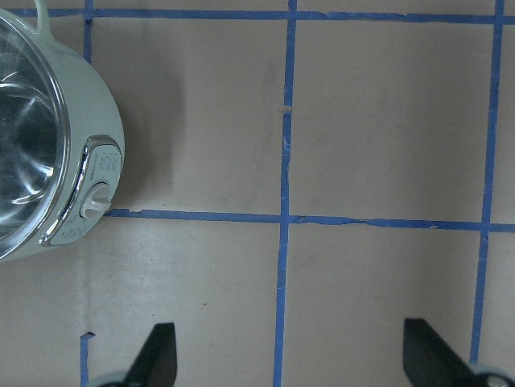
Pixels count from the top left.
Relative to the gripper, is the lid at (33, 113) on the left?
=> Yes
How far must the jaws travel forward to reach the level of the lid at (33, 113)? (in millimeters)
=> 261
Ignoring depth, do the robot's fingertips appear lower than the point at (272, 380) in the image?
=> No
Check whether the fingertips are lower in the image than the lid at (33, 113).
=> Yes
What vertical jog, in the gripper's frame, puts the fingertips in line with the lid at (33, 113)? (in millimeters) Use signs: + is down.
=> -123
